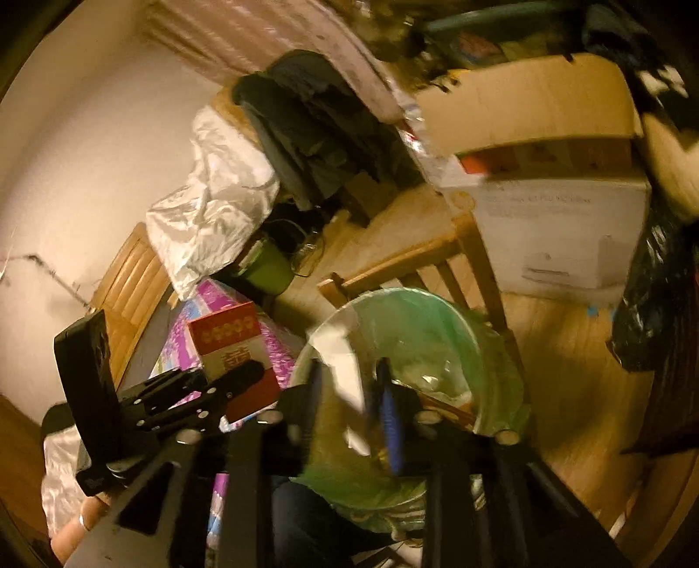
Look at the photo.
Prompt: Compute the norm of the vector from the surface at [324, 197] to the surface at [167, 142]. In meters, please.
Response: about 1.58m

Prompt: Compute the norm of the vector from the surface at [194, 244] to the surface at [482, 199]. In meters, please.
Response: about 1.38m

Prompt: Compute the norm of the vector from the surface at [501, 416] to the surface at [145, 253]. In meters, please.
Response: about 2.27m

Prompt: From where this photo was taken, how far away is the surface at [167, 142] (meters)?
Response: about 1.53m

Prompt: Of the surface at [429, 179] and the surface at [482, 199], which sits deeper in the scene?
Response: the surface at [429, 179]

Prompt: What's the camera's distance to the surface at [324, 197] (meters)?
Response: about 1.20m

